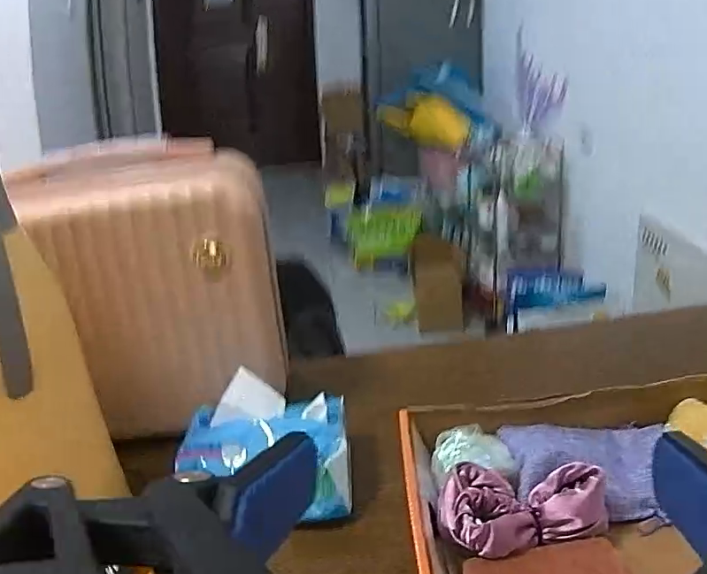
Q1. Please give distance of point (55,340) from the pink satin scrunchie at pixel (522,517). Tell me briefly.
A1. The distance is about 33.4 cm.

Q2. Please give distance of the orange-rimmed cardboard box at pixel (416,486) from the pink suitcase at pixel (164,283). Tell me briefly.
A2. The distance is about 26.4 cm.

Q3. Please give distance of point (287,29) from point (323,403). Tell me briefly.
A3. The distance is about 444.3 cm.

Q4. Please give distance of point (416,125) from point (644,187). Tell me briefly.
A4. The distance is about 134.5 cm.

Q5. Please give distance of point (661,229) from point (103,17). Tell me briefly.
A5. The distance is about 339.0 cm.

Q6. Depth estimate for point (323,403), please. Tell me briefly.
A6. 50.5 cm.

Q7. Estimate how far from the lens the pink satin scrunchie at pixel (522,517) is. Tell me briefly.
A7. It's 39.6 cm away.

Q8. Depth to the orange-rimmed cardboard box at pixel (416,486), please. Tell me briefly.
A8. About 41.5 cm from the camera.

